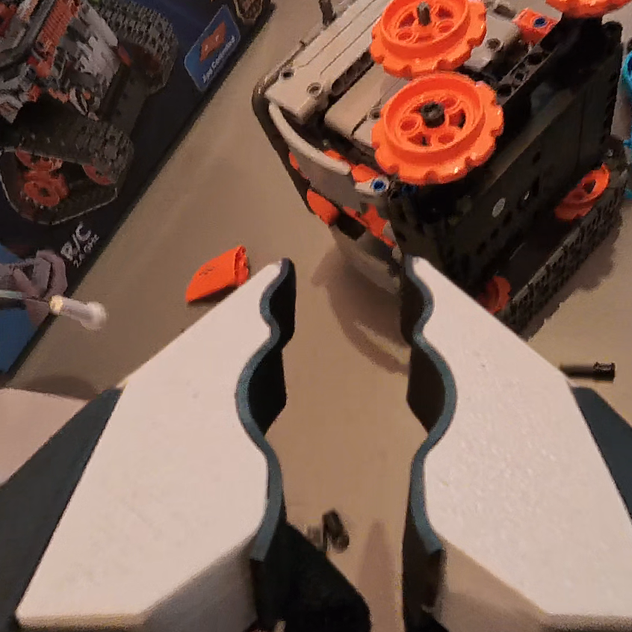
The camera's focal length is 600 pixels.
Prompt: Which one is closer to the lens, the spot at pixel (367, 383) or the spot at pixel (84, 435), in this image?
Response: The spot at pixel (84, 435).

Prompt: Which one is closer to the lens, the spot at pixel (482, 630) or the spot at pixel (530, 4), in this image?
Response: The spot at pixel (482, 630).

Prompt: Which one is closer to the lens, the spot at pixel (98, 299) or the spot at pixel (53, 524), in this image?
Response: The spot at pixel (53, 524).

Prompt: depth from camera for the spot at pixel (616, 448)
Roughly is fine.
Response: 8cm.

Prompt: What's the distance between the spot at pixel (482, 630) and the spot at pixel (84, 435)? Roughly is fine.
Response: 6cm.

